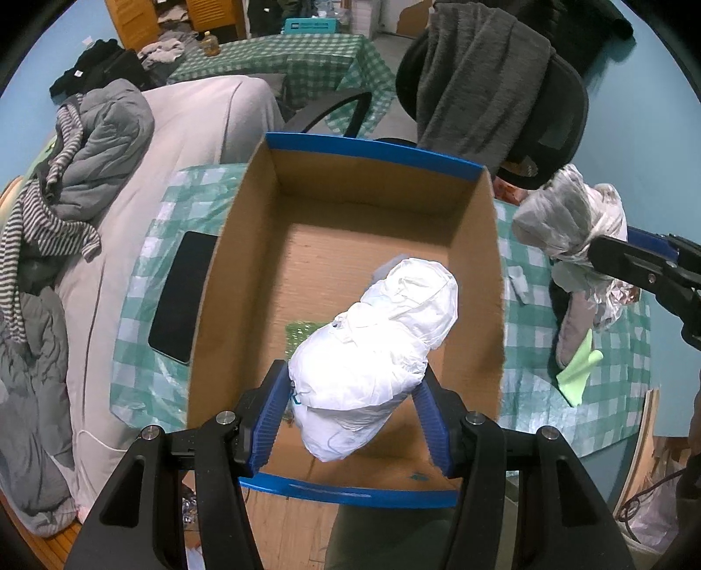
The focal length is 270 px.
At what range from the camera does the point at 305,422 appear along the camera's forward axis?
3.86 inches

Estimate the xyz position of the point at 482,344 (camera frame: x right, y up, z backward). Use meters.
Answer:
(0.113, -0.041, -0.205)

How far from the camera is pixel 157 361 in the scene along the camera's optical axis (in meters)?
0.263

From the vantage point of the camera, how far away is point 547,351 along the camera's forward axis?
0.949ft

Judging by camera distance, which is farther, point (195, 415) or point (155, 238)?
point (155, 238)

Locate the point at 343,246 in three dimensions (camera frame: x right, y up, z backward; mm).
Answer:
(-6, 57, -311)

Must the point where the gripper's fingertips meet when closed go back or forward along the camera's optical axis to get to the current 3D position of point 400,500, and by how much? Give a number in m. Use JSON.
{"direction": "forward", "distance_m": 0.020}

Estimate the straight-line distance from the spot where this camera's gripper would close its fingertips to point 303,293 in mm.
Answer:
176

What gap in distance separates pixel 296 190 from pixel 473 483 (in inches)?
12.88

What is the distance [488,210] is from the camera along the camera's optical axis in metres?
0.215

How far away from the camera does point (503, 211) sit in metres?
0.338

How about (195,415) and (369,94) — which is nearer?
(195,415)

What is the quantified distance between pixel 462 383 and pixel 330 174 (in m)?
0.255

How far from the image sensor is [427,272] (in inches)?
3.93

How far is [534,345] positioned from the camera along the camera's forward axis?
0.955ft

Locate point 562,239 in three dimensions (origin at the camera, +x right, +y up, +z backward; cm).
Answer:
(9.2, 2.4, -8.7)

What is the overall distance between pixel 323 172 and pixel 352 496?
30.3 centimetres

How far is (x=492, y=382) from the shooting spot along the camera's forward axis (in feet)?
0.586

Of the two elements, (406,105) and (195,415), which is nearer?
(195,415)

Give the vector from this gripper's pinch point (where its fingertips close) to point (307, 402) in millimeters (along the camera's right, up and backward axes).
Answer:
(-15, -4, 39)

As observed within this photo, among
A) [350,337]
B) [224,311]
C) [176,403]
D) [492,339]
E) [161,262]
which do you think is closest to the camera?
[350,337]

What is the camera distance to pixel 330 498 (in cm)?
14.8

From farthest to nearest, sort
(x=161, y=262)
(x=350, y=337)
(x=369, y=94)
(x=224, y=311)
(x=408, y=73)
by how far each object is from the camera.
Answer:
(x=369, y=94)
(x=408, y=73)
(x=161, y=262)
(x=224, y=311)
(x=350, y=337)

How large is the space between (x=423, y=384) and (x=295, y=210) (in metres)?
0.278

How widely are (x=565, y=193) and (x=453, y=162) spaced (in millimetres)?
174

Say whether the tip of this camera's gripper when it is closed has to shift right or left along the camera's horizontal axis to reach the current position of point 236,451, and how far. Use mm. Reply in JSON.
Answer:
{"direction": "left", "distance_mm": 33}

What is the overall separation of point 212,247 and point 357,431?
0.291 metres
